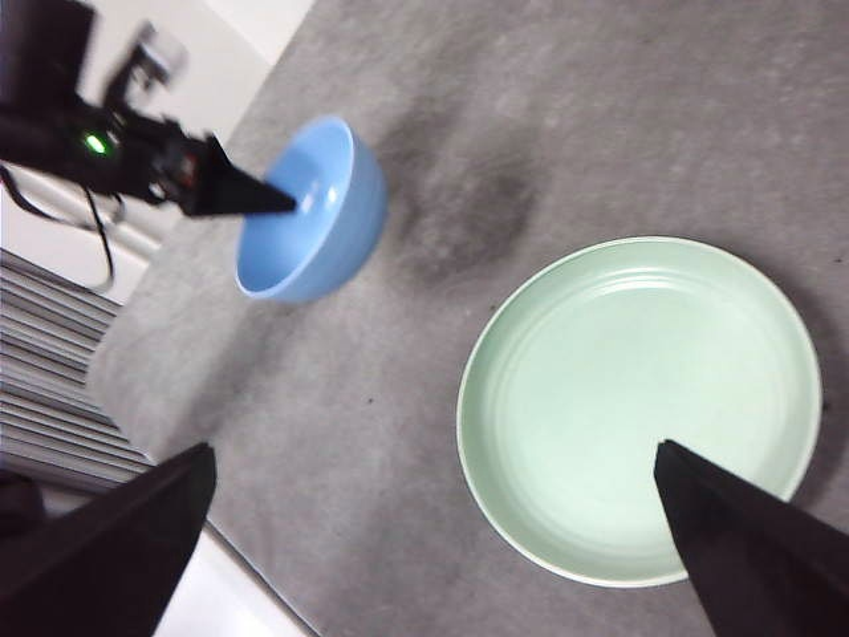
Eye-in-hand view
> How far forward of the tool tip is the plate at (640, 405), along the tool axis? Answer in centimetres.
19.5
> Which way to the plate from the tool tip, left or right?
right
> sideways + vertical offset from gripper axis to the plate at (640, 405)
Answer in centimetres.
11.6 to the right / 9.8 down
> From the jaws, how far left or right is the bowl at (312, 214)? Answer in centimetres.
9.4 to the left
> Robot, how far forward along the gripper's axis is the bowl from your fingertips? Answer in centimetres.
35.1
